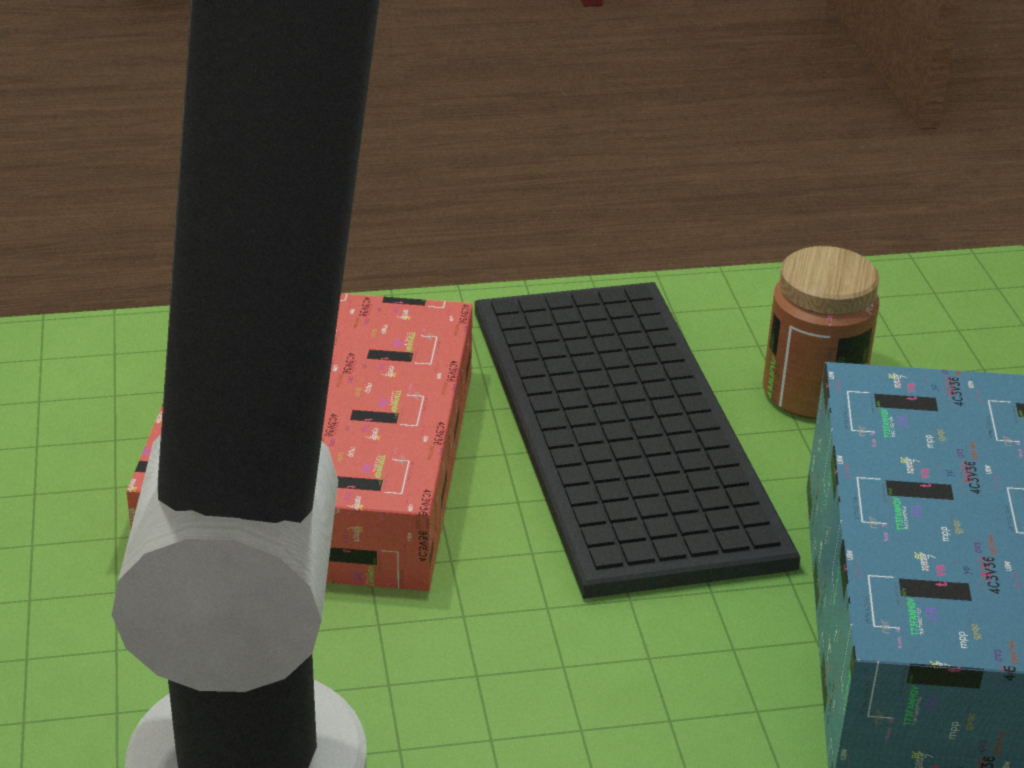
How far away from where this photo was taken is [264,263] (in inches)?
29.04

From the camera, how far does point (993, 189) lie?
3.211 metres

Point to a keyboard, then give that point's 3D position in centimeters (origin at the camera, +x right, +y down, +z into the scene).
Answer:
(630,442), at (7.4, 3.6, 118.2)

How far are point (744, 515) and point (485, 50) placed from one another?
2575 millimetres

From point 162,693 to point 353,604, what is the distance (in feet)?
0.399

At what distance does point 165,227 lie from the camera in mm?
3040

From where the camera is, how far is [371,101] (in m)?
3.413

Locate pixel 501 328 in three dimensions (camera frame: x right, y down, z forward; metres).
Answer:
(-0.007, -0.037, 1.284)

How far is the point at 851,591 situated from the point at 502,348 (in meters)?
0.381

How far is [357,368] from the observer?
3.835ft

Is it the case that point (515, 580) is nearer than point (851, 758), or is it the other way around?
point (851, 758)

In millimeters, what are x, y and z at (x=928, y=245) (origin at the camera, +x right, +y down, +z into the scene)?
(668, -222, 3056)

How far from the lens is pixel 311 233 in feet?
2.419

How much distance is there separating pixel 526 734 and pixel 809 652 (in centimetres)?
17.1

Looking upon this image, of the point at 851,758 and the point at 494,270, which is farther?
the point at 494,270

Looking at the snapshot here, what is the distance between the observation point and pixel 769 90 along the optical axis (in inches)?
137.39

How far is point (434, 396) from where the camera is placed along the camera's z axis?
114.7cm
